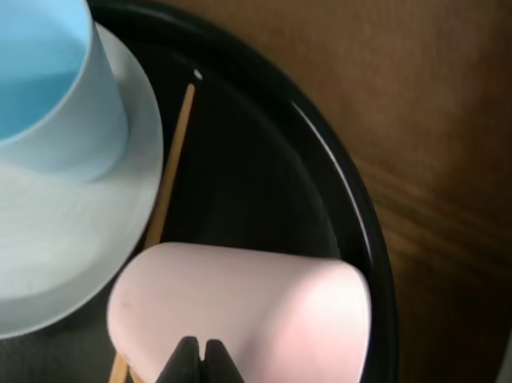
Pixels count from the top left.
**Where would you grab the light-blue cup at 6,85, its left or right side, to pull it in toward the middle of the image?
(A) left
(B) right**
B

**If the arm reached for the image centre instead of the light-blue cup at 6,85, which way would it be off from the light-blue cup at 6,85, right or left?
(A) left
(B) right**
B

